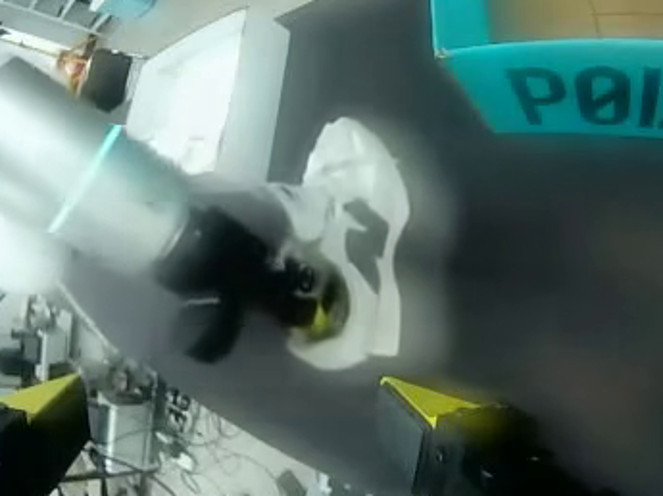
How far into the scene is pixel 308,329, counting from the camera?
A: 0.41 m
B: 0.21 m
A
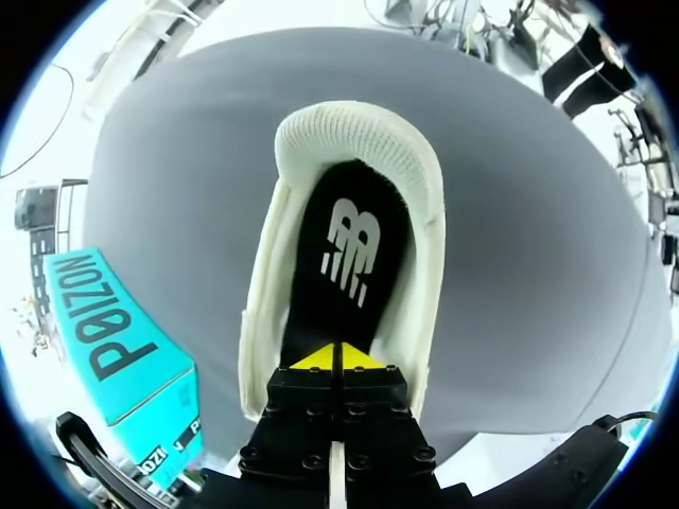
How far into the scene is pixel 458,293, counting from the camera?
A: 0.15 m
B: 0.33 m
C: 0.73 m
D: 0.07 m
A
